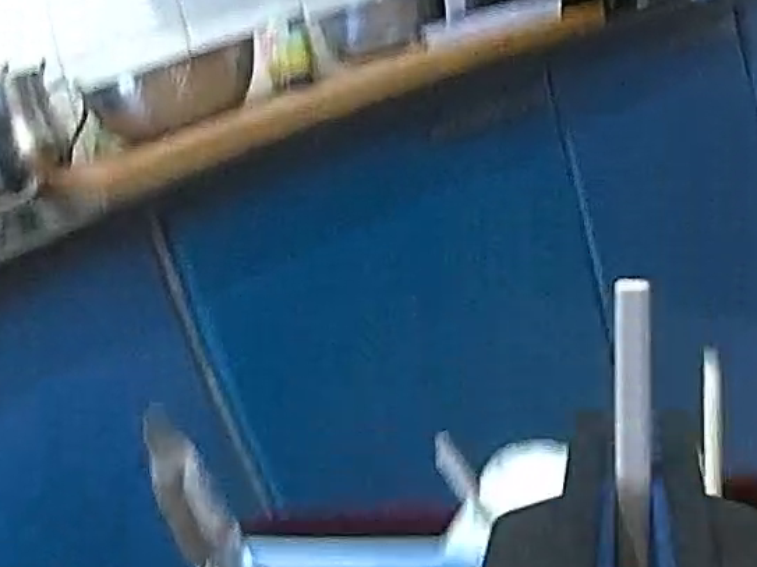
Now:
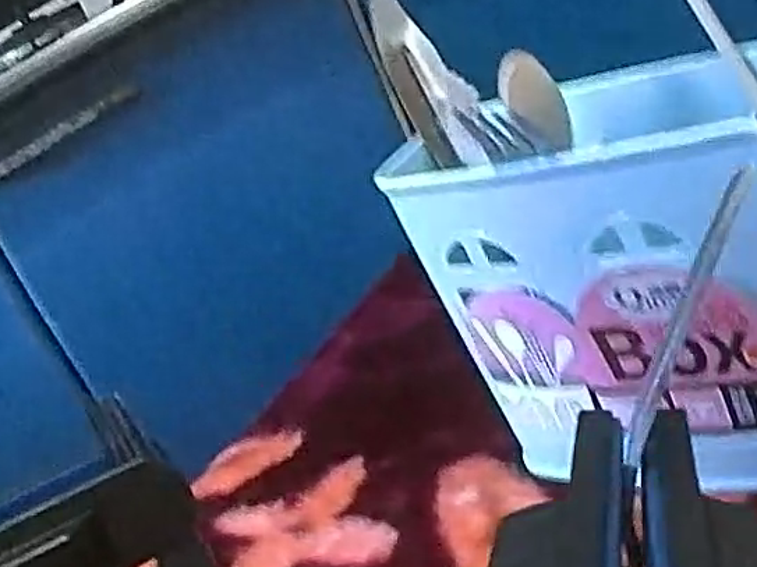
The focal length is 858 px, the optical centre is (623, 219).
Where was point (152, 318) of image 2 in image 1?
out of view
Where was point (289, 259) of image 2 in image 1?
[104, 531]
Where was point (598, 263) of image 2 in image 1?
out of view
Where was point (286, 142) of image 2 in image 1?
[100, 415]
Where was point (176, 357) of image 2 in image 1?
out of view
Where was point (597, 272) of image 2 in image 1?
out of view
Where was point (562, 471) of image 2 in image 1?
out of view
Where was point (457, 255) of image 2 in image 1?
out of view
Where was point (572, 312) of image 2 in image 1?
out of view
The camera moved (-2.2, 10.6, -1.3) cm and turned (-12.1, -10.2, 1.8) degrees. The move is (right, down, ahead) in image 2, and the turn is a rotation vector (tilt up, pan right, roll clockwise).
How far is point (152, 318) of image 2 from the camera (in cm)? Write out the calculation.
Same point in image 1: out of view, so can't triangulate
Depth ≈ 66.7 cm
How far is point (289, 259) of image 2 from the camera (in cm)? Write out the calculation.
Same point in image 1: (104, 531)
Lens distortion: too large to triangulate
Depth ≈ 73.9 cm
